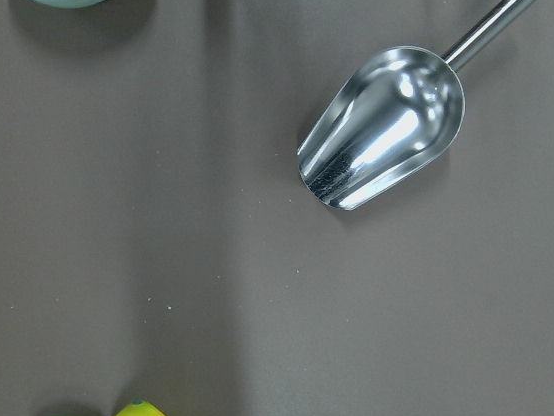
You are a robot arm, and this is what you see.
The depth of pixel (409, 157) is 38.0 centimetres.
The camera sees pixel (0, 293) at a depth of 41.7 centimetres.
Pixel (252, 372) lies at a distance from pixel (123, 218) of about 17.7 centimetres.
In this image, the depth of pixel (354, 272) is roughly 40.3 centimetres.
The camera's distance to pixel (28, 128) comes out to 42.2 centimetres.
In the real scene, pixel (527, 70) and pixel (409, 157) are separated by 13.9 centimetres, point to point.
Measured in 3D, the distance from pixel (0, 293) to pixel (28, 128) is 14.9 centimetres.
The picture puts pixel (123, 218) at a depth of 41.5 centimetres.
